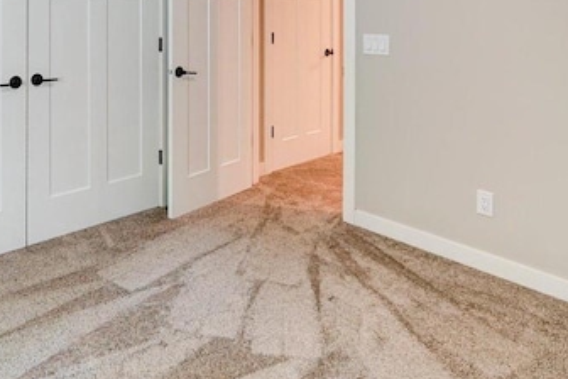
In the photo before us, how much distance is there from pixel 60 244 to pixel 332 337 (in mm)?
1749

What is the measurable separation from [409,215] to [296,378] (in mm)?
1777

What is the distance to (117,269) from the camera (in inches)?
133

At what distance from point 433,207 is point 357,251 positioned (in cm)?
48

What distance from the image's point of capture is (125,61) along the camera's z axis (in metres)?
4.08

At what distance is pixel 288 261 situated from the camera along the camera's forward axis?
3634 millimetres

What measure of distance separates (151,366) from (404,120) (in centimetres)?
214

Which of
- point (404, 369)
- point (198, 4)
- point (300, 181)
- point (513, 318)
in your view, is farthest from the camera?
point (300, 181)

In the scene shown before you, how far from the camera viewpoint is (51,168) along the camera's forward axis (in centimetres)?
373

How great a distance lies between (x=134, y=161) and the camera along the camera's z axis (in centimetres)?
426

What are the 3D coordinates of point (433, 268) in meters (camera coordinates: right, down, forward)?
(0.75, 0.40, 3.63)

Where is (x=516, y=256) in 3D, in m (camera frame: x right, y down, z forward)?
(1.11, 0.32, 3.49)

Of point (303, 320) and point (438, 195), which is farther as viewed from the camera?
point (438, 195)

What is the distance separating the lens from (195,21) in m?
4.31

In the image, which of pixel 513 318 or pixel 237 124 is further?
pixel 237 124

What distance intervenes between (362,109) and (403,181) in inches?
19.8

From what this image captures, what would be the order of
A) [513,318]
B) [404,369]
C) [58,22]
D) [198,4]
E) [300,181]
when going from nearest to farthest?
[404,369]
[513,318]
[58,22]
[198,4]
[300,181]

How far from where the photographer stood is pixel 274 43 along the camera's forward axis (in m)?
5.39

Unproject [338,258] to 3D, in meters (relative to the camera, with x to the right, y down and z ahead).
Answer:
(0.28, 0.36, 3.72)

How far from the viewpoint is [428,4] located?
3718mm

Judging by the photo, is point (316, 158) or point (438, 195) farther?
point (316, 158)

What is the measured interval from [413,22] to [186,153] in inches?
62.3

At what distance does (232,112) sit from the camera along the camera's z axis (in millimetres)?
4758
